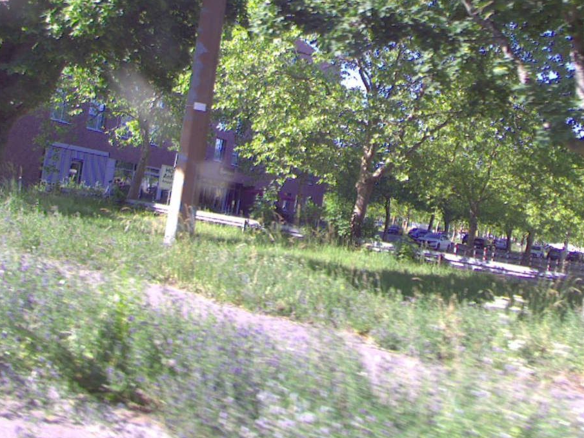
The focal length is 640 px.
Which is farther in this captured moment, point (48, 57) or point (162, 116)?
point (162, 116)

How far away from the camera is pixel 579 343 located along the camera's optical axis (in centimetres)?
717

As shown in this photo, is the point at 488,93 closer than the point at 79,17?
No

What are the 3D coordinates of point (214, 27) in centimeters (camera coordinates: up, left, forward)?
(313, 132, 1065)

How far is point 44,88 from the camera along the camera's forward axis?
43.8 feet

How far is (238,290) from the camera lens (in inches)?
321

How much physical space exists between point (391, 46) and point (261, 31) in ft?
5.66

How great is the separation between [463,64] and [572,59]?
281 cm

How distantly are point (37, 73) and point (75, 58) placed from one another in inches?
113

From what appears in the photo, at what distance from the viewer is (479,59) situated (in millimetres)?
10353

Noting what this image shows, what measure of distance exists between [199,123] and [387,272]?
1008 cm

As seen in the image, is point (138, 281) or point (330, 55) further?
point (138, 281)

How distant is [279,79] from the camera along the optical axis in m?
24.1

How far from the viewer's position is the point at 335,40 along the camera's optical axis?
7819 mm

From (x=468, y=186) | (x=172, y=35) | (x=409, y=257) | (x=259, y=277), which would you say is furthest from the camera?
(x=468, y=186)

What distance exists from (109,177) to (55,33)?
125ft

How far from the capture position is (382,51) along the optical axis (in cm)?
824

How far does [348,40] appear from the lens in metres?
7.78

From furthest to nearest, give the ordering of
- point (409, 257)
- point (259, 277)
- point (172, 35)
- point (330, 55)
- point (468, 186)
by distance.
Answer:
point (468, 186) > point (409, 257) > point (172, 35) > point (259, 277) > point (330, 55)

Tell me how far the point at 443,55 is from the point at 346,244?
14.0 m

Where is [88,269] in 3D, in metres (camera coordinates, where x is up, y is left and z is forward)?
(-0.69, 2.92, 9.19)

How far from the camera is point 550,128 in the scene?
743 centimetres

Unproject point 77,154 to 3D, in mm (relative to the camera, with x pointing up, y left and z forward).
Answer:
(4274, 14653, 43261)
